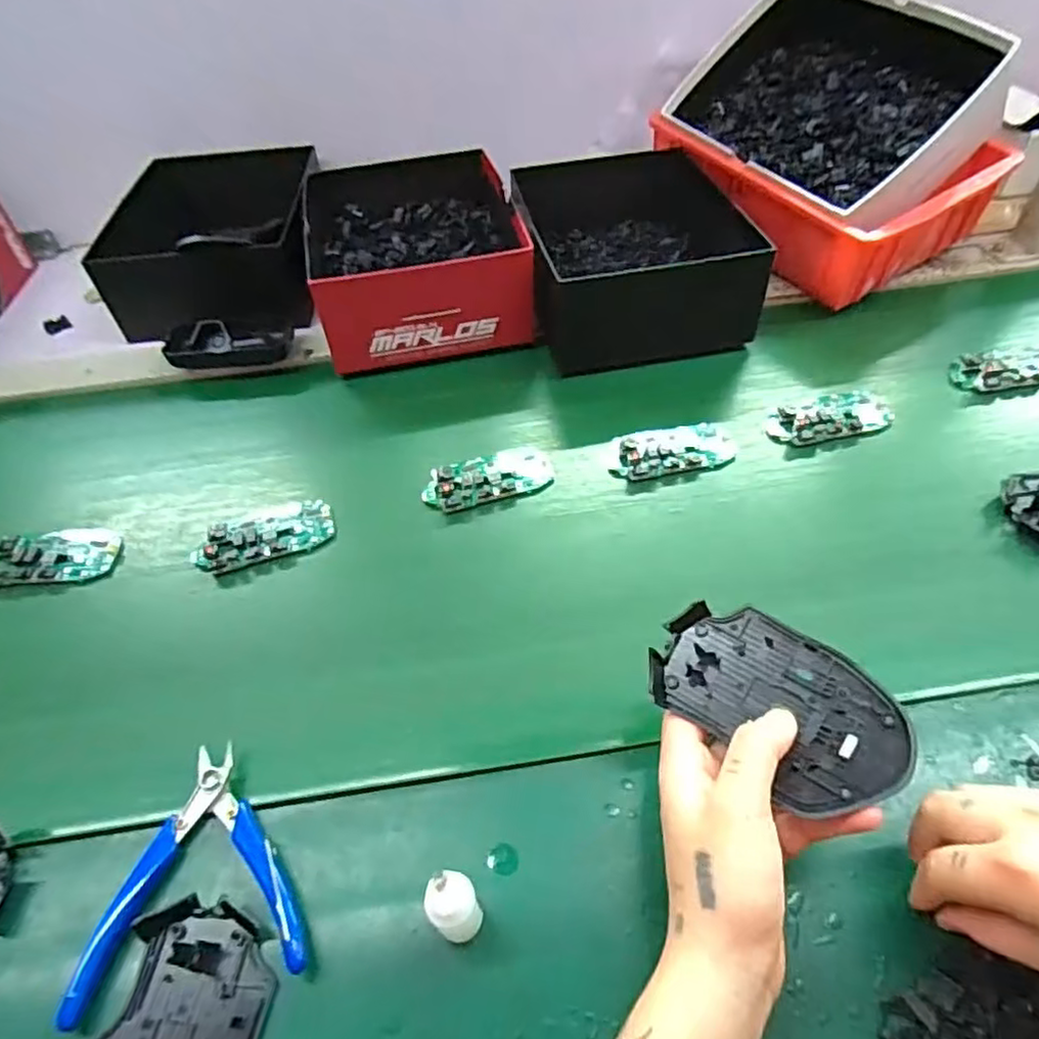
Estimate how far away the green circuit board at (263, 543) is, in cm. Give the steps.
Edge pixels: (191, 556), (334, 518)
Physical size ≈ 10.8 cm
Size in the image = √((334 - 191)² + (556 - 518)²) = 148 px
Focal length ≈ 660 px
Distance = focal length · physical size / size in the image = 660 · 10.8 / 148 = 48.2 cm
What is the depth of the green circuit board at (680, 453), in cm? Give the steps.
Edge pixels: (608, 467), (735, 446)
Physical size ≈ 10.1 cm
Size in the image = √((735 - 608)² + (467 - 446)²) = 129 px
Distance = focal length · physical size / size in the image = 660 · 10.1 / 129 = 51.7 cm
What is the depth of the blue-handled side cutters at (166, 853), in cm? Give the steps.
Edge pixels: (54, 1018), (310, 954)
Physical size ≈ 13.3 cm
Size in the image = √((310 - 54)² + (1018 - 954)²) = 264 px
Distance = focal length · physical size / size in the image = 660 · 13.3 / 264 = 33.2 cm
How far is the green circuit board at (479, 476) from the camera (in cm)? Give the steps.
Edge pixels: (421, 496), (552, 464)
Physical size ≈ 10.4 cm
Size in the image = √((552 - 421)² + (496 - 464)²) = 135 px
Distance = focal length · physical size / size in the image = 660 · 10.4 / 135 = 50.8 cm
